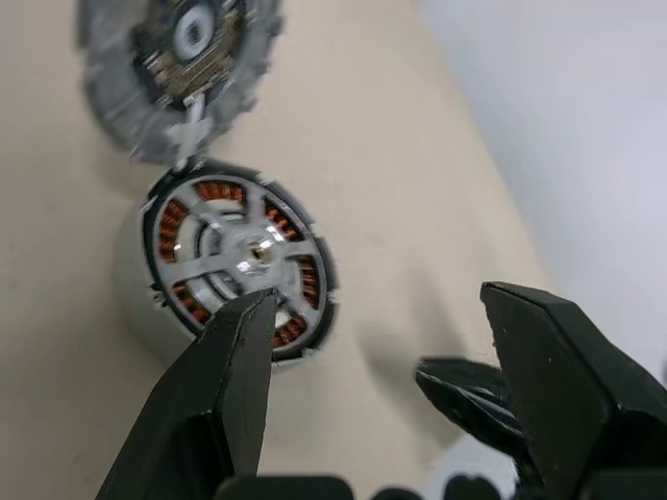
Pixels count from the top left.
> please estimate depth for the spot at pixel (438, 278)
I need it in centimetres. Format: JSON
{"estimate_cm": 31.5}
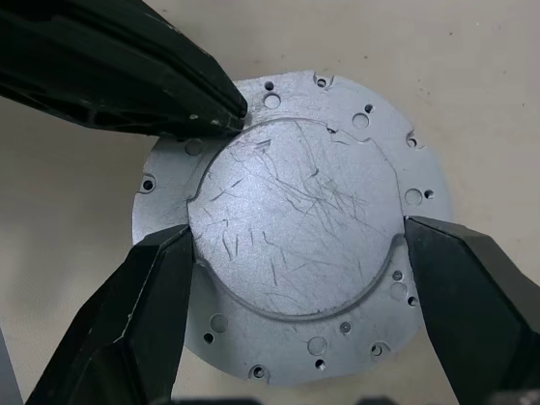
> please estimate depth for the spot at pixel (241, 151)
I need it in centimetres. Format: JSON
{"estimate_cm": 10.3}
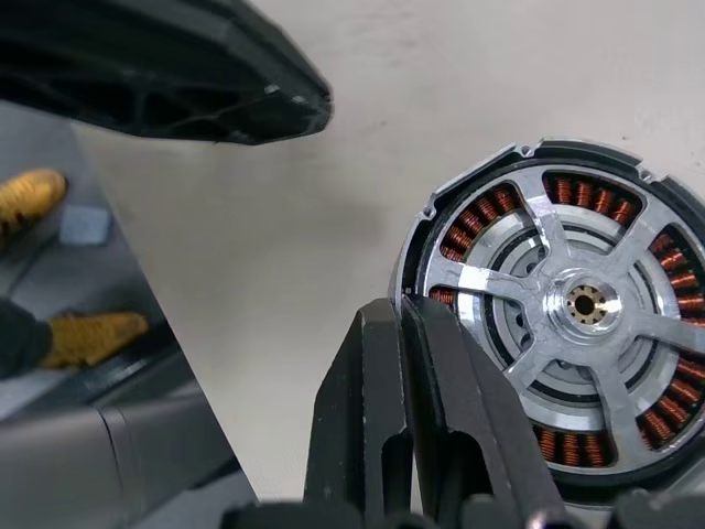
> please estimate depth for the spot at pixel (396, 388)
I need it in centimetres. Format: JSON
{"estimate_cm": 6.6}
